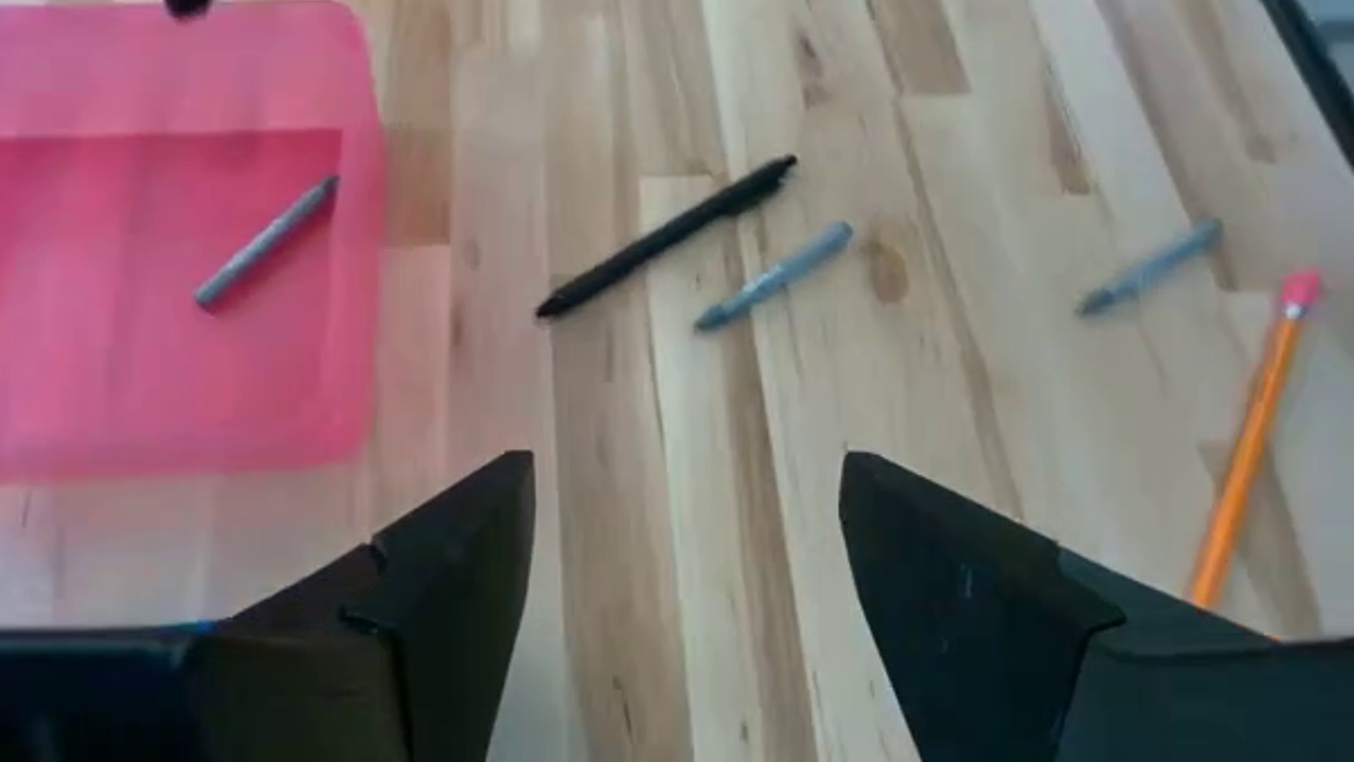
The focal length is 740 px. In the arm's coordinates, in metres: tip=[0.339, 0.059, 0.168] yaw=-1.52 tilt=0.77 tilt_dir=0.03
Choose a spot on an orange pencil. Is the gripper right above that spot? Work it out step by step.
Orange pencil: at (1300, 286)
Spot straight below the gripper: (657, 608)
Gap right in the image ≈ 0.303 m
Gap up in the image ≈ 0.141 m
Image right, in the arm's axes = (cos(yaw), sin(yaw)) = (cos(-1.52), sin(-1.52)) = (0.051, -0.999)
Image up, in the arm's axes = (-sin(yaw), cos(yaw)) = (0.999, 0.051)
Move = gap right · image right + gap up · image up = 0.303 · (0.051, -0.999) + 0.141 · (0.999, 0.051) = (0.156, -0.296) m
New position = tip + move = (0.339, 0.059) + (0.156, -0.296) = (0.495, -0.237) m
Distance to move = √(0.156² + (-0.296)²) = 0.335 m
Lined up (within 0.02 m)? 0.335 ≥ 0.02, so no
